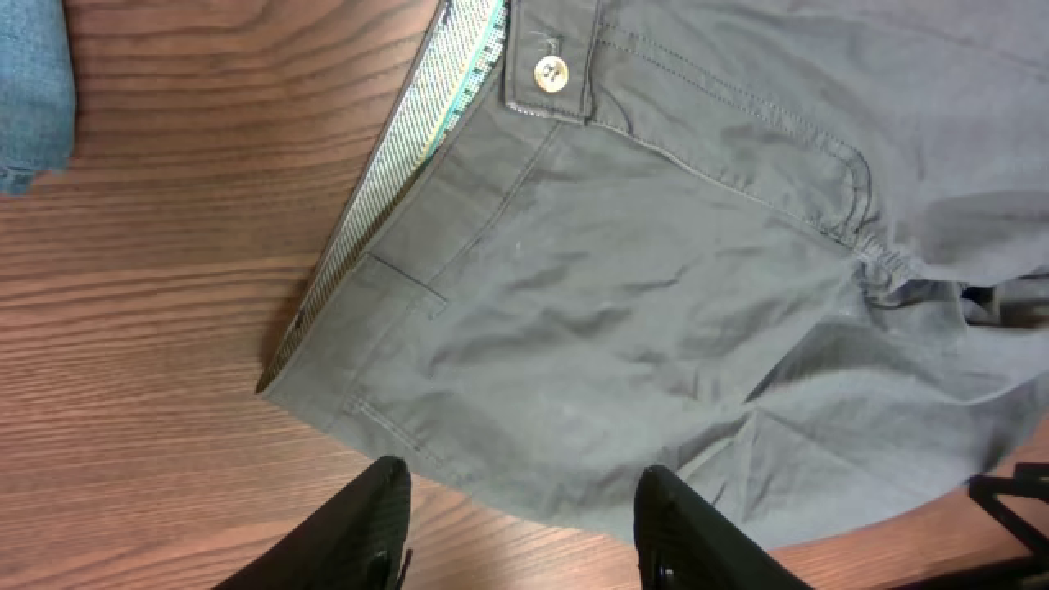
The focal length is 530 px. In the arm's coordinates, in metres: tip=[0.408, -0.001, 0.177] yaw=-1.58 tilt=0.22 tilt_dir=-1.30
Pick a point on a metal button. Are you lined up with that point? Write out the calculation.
Metal button: at (551, 68)
Spot straight below the gripper: (447, 225)
Offset right in the image: about 0.049 m
Offset up in the image: about 0.070 m
Image right, in the arm's axes = (cos(yaw), sin(yaw)) = (cos(-1.58), sin(-1.58)) = (-0.009, -1.000)
Image up, in the arm's axes = (-sin(yaw), cos(yaw)) = (1.000, -0.009)
Move = offset right * image right + offset up * image up = 0.049 * (-0.009, -1.000) + 0.070 * (1.000, -0.009) = (0.070, -0.050) m
New position = tip + move = (0.408, -0.001) + (0.070, -0.050) = (0.478, -0.051) m
Distance to move = sqrt(0.070^2 + (-0.050)^2) = 0.086 m
Lined up (within 0.02 m)? 0.086 >= 0.02, so no
